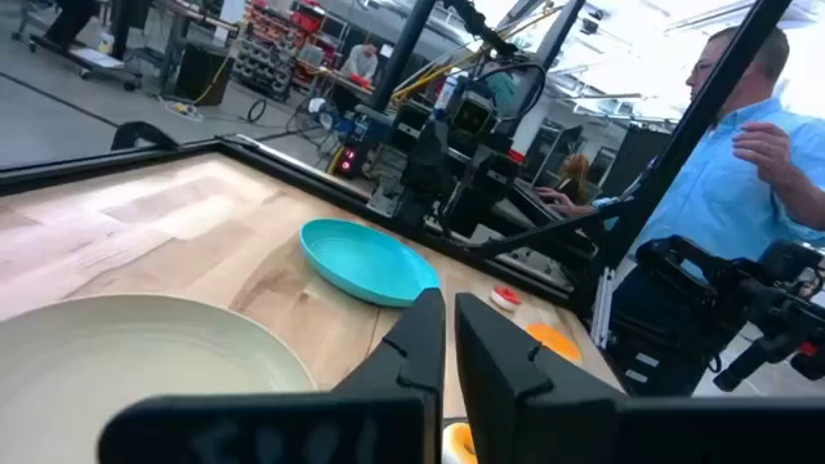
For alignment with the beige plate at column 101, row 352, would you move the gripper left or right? left
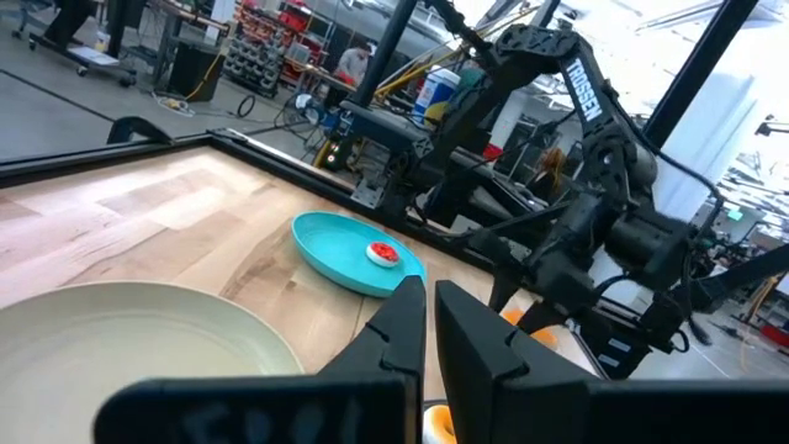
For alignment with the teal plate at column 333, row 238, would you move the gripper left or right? left
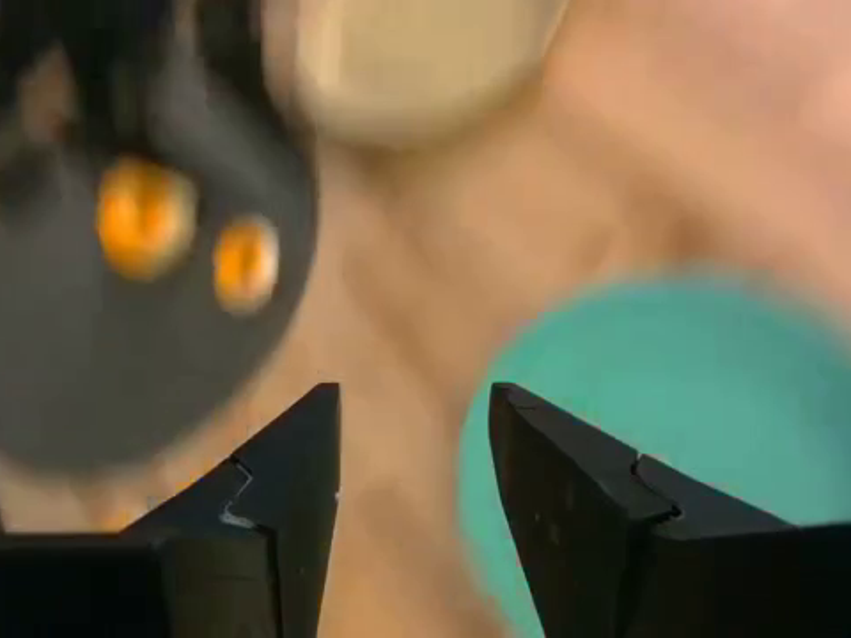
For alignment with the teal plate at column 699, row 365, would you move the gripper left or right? right
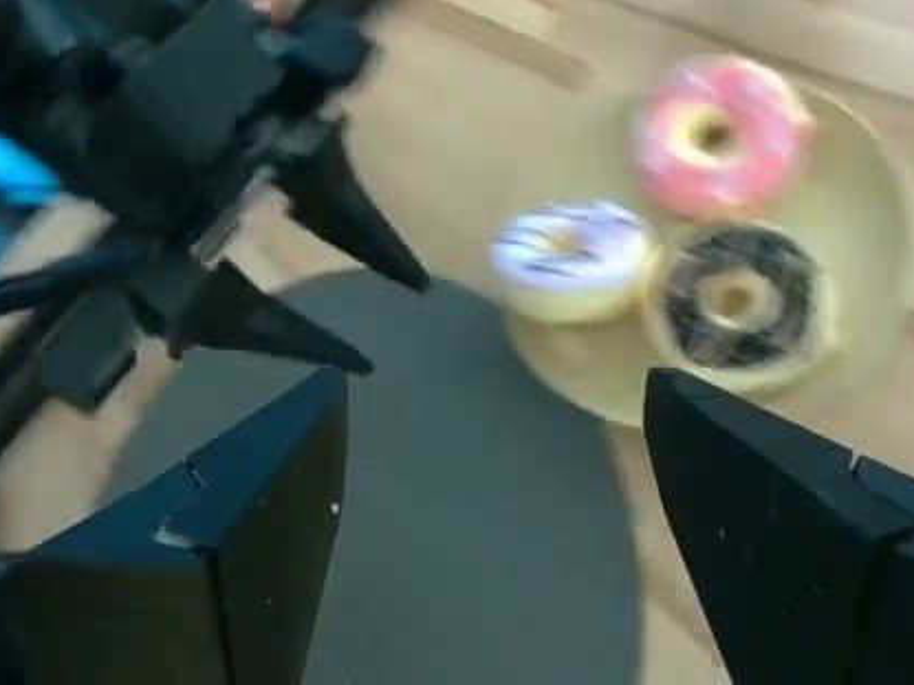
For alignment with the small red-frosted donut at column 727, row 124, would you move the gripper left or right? right
